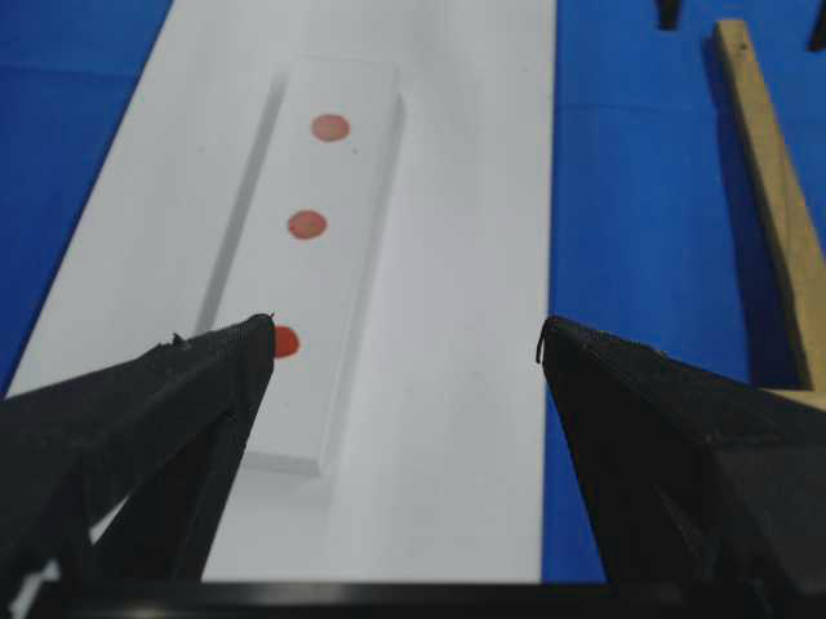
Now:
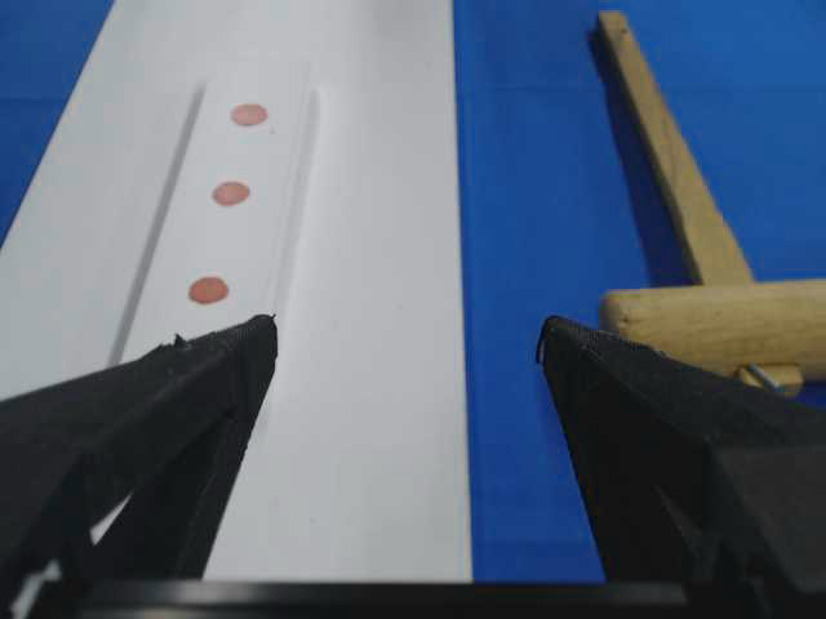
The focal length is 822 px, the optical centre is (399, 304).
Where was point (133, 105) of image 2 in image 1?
[206, 96]
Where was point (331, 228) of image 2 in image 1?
[409, 266]
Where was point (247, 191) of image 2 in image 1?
[323, 223]
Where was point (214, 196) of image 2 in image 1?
[289, 227]
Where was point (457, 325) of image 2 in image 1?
[537, 396]
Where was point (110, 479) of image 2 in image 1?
on the gripper
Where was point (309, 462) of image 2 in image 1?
[373, 543]
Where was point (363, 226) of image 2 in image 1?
[443, 266]
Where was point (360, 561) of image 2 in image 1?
out of view
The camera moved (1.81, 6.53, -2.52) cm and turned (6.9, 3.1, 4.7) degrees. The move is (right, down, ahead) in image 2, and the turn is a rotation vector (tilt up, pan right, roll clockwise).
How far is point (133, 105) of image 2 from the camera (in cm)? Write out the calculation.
Match in image 1: (206, 96)
Lens distortion: small
Corrected for the turn = (206, 96) rotated by (-6.9, -3.1, -4.7) degrees = (151, 214)
Shift in y = 214 - 105 = 109 px
Pixels from centre = 214 - 304 = -90 px
Depth = (focal length · move down - pixels from centre · move ahead) / shift = (822 · 6.53 - (-90) · (-2.52)) / 109 = (5367.66 - 226.8) / 109 = 5140.86 / 109 = 47.2 cm
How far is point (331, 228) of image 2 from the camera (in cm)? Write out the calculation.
Match in image 1: (409, 266)
Lens distortion: small
Corrected for the turn = (409, 266) rotated by (-6.9, -3.1, -4.7) degrees = (365, 366)
Shift in y = 366 - 228 = 138 px
Pixels from centre = 366 - 304 = 62 px
Depth = (focal length · move down - pixels from centre · move ahead) / shift = (822 · 6.53 - 62 · (-2.52)) / 138 = (5367.66 - (-156.24)) / 138 = 5523.9 / 138 = 40.0 cm
